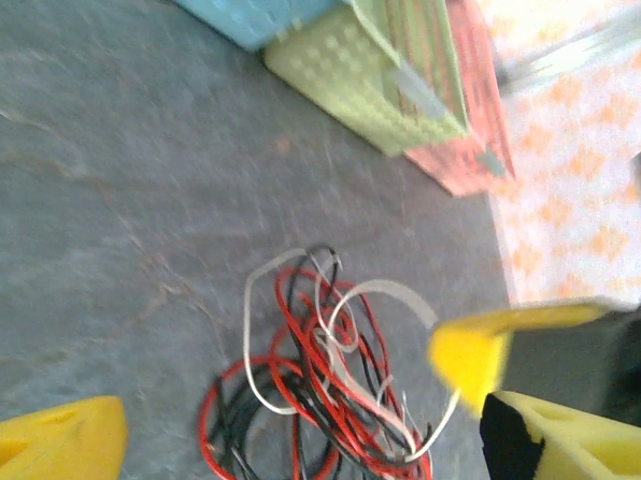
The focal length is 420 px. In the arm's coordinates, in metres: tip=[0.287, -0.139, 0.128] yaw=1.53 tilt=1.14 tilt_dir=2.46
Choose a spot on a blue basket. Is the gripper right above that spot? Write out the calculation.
Blue basket: at (251, 22)
Spot straight below the gripper: (65, 418)
Offset right in the image: about 0.057 m
Offset up in the image: about 0.237 m
Image right, in the arm's axes = (cos(yaw), sin(yaw)) = (cos(1.53), sin(1.53)) = (0.041, 0.999)
Image up, in the arm's axes = (-sin(yaw), cos(yaw)) = (-0.999, 0.041)
Move = offset right * image right + offset up * image up = 0.057 * (0.041, 0.999) + 0.237 * (-0.999, 0.041) = (-0.234, 0.067) m
Target = tip + move = (0.287, -0.139) + (-0.234, 0.067) = (0.053, -0.072) m
Length of the move = sqrt((-0.234)^2 + 0.067^2) = 0.243 m
Lined up (within 0.02 m)? 0.243 >= 0.02, so no
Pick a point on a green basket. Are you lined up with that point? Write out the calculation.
Green basket: at (368, 61)
Spot straight below the gripper: (65, 418)
Offset right in the image: about 0.133 m
Offset up in the image: about 0.236 m
Image right, in the arm's axes = (cos(yaw), sin(yaw)) = (cos(1.53), sin(1.53)) = (0.041, 0.999)
Image up, in the arm's axes = (-sin(yaw), cos(yaw)) = (-0.999, 0.041)
Move = offset right * image right + offset up * image up = 0.133 * (0.041, 0.999) + 0.236 * (-0.999, 0.041) = (-0.230, 0.143) m
Target = tip + move = (0.287, -0.139) + (-0.230, 0.143) = (0.057, 0.004) m
Length of the move = sqrt((-0.230)^2 + 0.143^2) = 0.271 m
Lined up (within 0.02 m)? 0.271 >= 0.02, so no
